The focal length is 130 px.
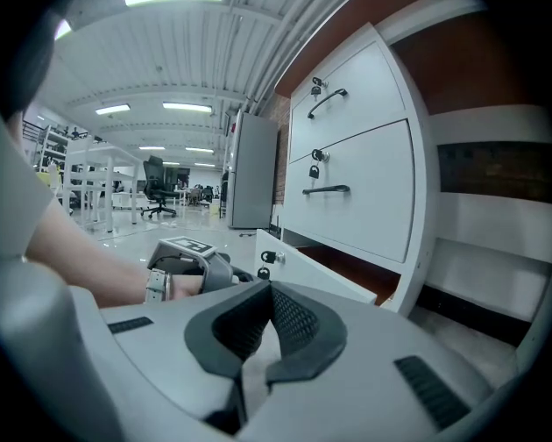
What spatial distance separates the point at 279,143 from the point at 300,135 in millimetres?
1602

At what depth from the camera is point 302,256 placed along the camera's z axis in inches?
6.98

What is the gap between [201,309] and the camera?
0.063m

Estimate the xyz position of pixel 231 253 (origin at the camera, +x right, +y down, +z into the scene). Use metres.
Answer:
(-0.293, 0.214, 0.840)

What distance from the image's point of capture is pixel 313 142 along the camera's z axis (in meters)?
0.267

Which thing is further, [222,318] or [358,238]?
[358,238]

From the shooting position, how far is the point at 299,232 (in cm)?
31.6

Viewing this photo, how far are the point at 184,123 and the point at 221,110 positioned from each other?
4.760 ft

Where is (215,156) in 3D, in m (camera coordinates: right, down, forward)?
(-2.135, -2.263, 4.102)

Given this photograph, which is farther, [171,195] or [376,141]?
[171,195]

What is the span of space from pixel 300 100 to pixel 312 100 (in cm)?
7.3

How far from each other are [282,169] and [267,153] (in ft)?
0.973

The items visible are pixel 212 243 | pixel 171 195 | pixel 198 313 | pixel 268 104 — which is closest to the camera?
pixel 198 313

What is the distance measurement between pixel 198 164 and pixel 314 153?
17.253 ft

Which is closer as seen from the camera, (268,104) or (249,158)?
(249,158)

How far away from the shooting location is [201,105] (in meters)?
2.197

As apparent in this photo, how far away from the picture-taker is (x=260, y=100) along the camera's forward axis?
212.9 centimetres

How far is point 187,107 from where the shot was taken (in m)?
2.118

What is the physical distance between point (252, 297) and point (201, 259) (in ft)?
0.269

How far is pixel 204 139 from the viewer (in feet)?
11.889

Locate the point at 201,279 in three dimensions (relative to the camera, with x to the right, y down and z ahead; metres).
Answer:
(-0.083, 0.066, 0.129)

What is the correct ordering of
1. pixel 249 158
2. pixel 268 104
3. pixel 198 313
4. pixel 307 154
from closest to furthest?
pixel 198 313 < pixel 307 154 < pixel 249 158 < pixel 268 104

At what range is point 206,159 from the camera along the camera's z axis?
411.3cm
